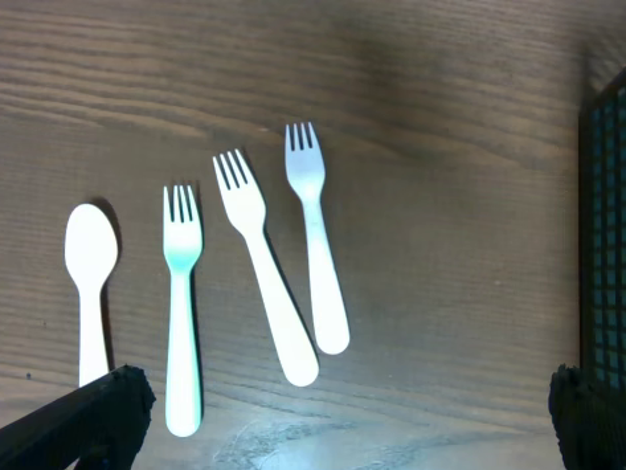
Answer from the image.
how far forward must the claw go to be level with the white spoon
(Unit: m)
0.183 metres
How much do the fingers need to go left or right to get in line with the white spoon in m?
left by 0.169 metres
